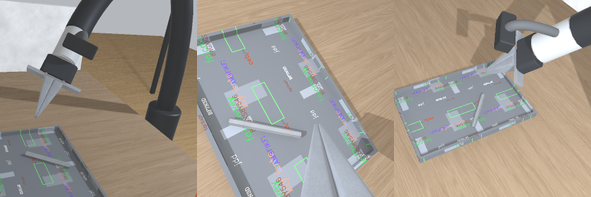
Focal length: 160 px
> What's the depth to the spot at pixel (346, 142) in centimetres?
around 21.6cm
> What's the depth to the tray near (273, 94) in centimetres?
around 20.8cm
> What's the depth to the spot at pixel (344, 11) in centimetres?
around 30.7cm
> What's the depth to the spot at pixel (197, 25) in centimetres?
around 21.2cm
> What's the depth to the spot at pixel (336, 144) in centimetres?
around 21.1cm
> What's the depth to the spot at pixel (332, 32) in centimetres?
around 27.9cm
> Need depth of the spot at pixel (285, 12) from the camera. [centimetres]
around 26.4cm
> From this vantage point, how far off is the spot at pixel (354, 100) in centimetres?
around 24.5cm
